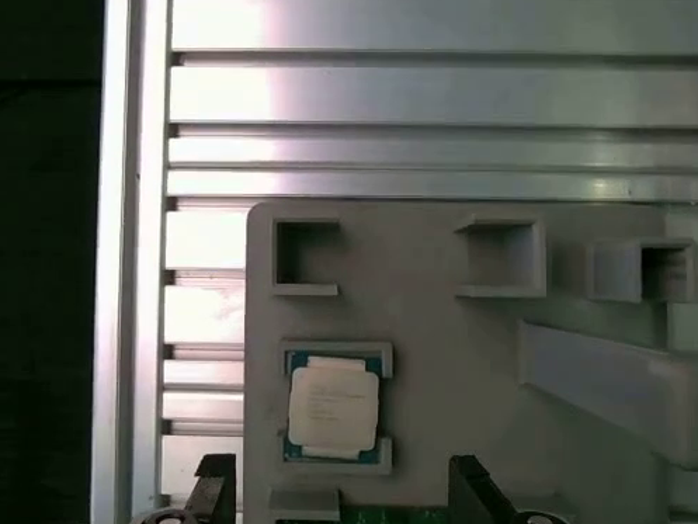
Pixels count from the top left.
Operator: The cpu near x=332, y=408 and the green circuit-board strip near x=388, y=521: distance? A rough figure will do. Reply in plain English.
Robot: Around 0.06 metres, point to point.
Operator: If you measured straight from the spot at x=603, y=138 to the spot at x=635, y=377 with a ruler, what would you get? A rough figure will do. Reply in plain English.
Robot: Approximately 0.17 metres.
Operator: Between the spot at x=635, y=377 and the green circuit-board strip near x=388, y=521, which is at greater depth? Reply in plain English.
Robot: It would be the green circuit-board strip near x=388, y=521.
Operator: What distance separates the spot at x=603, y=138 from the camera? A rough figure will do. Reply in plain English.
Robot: Roughly 0.31 metres from the viewpoint.
